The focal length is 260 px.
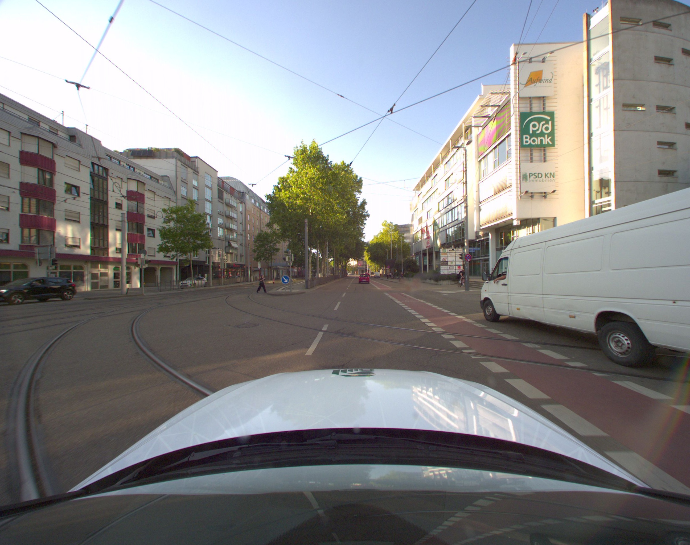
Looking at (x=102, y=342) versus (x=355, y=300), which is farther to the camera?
(x=355, y=300)

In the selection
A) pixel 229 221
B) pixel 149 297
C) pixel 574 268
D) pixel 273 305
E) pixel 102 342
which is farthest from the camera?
pixel 229 221

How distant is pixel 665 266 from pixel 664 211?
0.78 m

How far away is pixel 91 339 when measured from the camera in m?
6.44

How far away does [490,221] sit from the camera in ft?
110

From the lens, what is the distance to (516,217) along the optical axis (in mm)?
27330

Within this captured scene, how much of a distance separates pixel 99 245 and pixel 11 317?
84.5ft

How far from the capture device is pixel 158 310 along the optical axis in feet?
38.7

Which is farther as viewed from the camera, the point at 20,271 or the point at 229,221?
the point at 229,221

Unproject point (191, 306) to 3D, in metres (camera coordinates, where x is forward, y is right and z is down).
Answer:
(13.01, -7.96, 1.75)

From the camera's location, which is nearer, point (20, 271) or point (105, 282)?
point (20, 271)

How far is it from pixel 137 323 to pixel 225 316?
103 inches

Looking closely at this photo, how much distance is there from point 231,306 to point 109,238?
30214 millimetres

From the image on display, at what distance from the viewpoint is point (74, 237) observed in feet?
89.7

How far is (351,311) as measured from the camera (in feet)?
34.1

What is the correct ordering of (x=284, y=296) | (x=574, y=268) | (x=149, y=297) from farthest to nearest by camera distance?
(x=149, y=297) > (x=284, y=296) > (x=574, y=268)

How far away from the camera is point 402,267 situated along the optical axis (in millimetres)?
53153

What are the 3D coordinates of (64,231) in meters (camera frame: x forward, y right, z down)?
(26.32, -29.12, -3.97)

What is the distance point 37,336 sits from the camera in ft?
22.3

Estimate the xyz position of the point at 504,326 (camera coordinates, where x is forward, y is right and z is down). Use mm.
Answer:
(7208, 4312, 1539)

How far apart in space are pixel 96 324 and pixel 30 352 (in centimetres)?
348

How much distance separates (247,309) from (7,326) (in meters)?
7.21

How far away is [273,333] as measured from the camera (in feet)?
22.2
